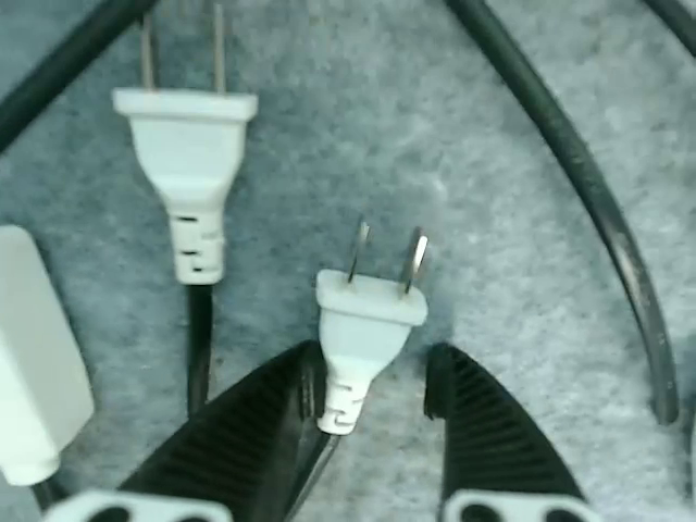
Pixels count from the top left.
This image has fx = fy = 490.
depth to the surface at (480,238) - 0.115 metres
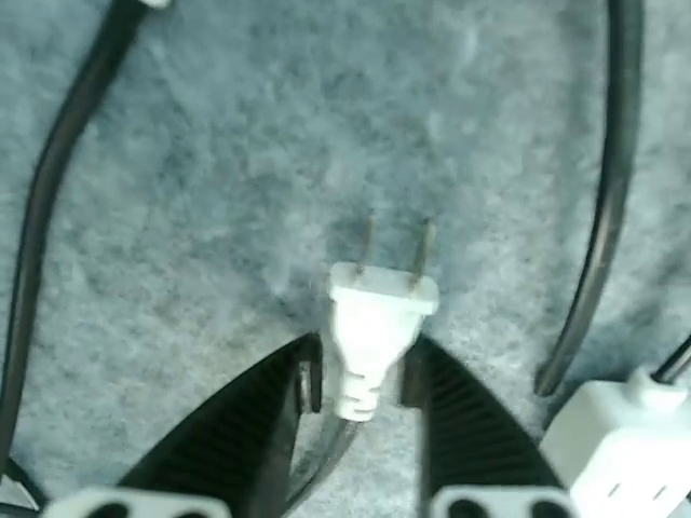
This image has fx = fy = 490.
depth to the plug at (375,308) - 0.096 metres
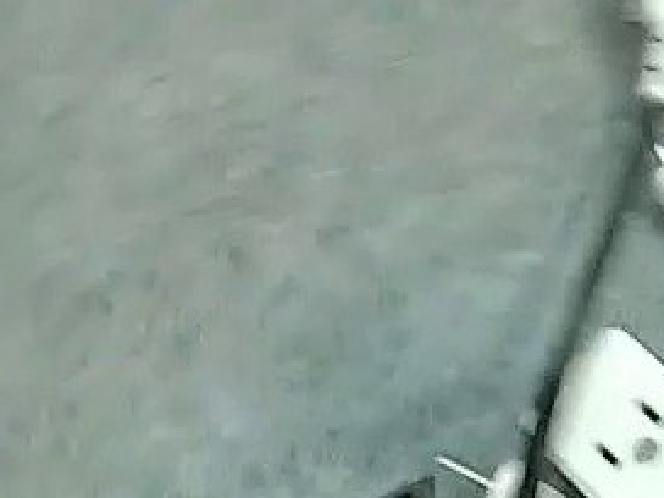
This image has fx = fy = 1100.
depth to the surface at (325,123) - 0.305 metres
